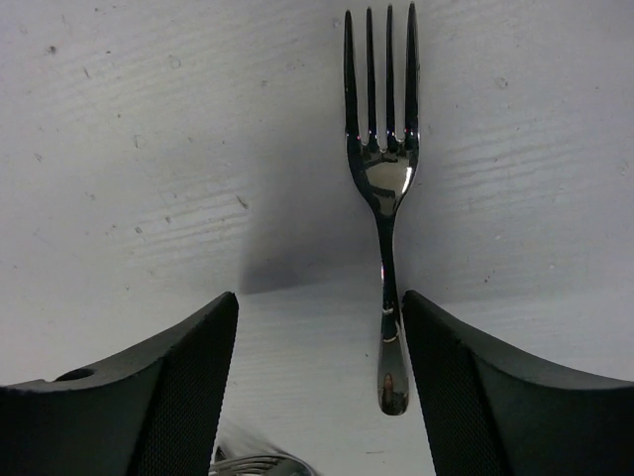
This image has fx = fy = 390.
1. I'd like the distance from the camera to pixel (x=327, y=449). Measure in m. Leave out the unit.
0.202
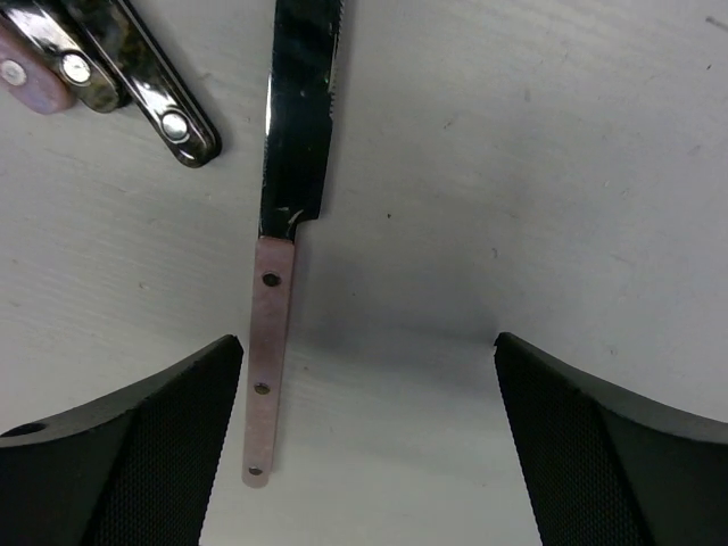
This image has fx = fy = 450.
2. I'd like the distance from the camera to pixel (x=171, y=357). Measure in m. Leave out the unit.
0.164
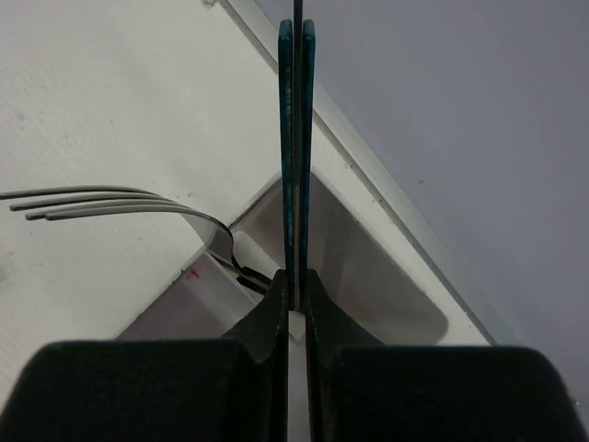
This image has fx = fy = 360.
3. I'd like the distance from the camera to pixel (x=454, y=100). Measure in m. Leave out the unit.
0.239
